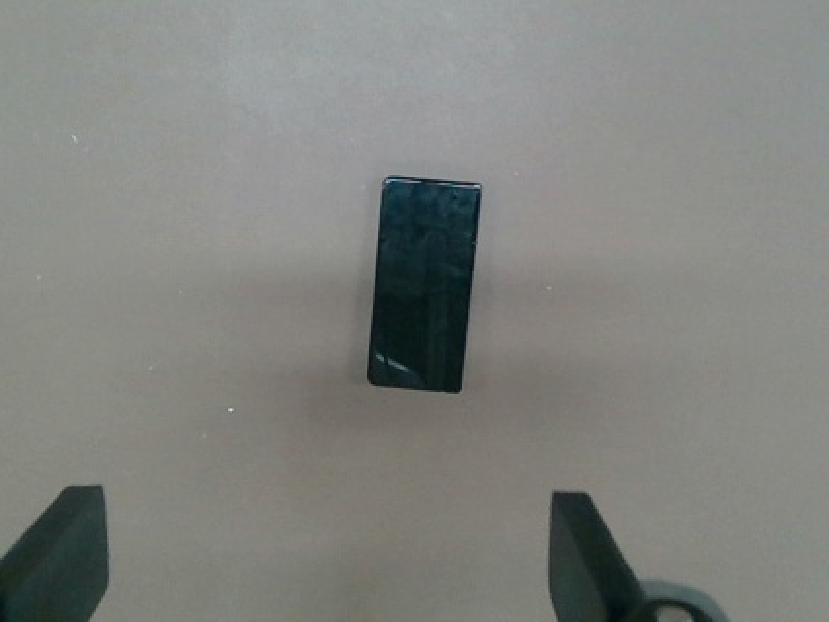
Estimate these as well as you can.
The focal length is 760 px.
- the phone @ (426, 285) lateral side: right
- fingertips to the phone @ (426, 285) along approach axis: 39.5 cm
